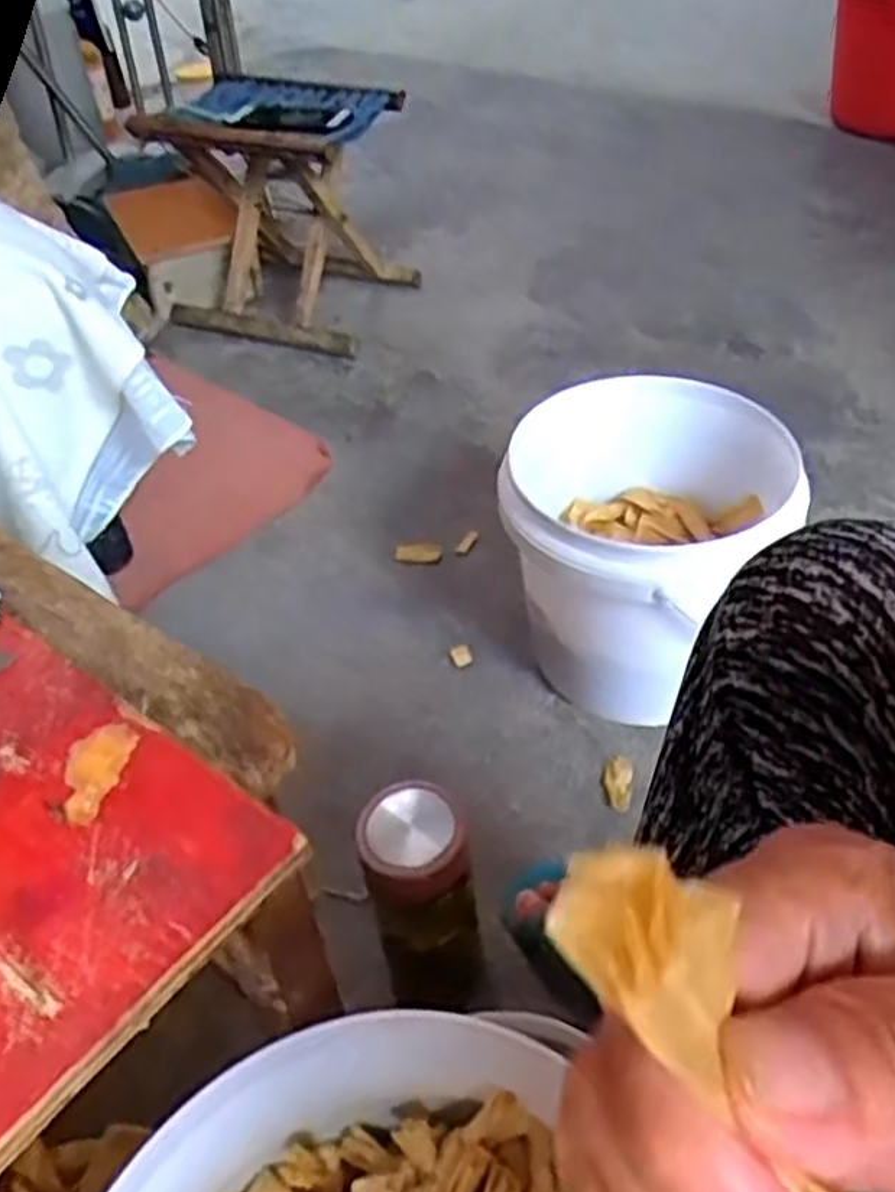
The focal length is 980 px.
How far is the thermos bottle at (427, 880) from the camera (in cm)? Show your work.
Edges: (402, 781), (440, 1007)
True span ≈ 15.2 cm
Span in the image = √((440 − 402)² + (1007 − 781)²) = 229 px
Distance = focal length × true span / span in the image = 980 × 15.2 / 229 = 65.0 cm
